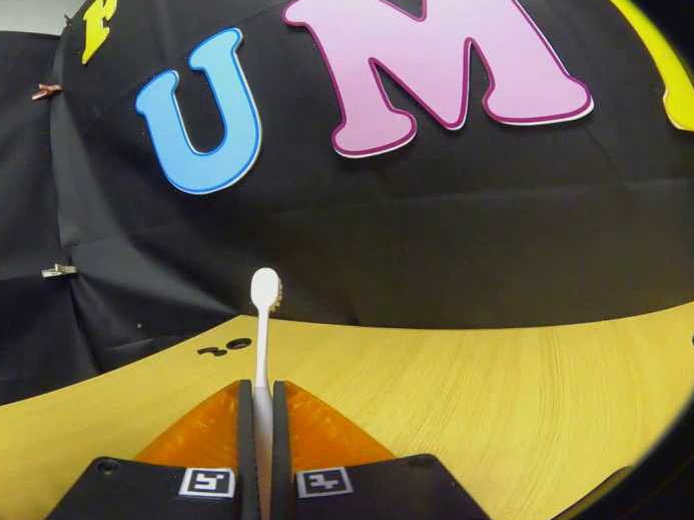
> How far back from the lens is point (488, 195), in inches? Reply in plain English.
The camera is 15.2 inches from point (488, 195).
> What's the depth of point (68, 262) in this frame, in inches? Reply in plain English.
About 28.0 inches.
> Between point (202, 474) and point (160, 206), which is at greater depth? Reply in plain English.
Looks like point (160, 206).
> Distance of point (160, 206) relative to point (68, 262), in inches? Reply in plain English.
The distance is about 18.8 inches.
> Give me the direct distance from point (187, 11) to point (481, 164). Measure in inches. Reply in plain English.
Around 23.6 inches, point to point.
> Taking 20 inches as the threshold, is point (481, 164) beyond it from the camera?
No
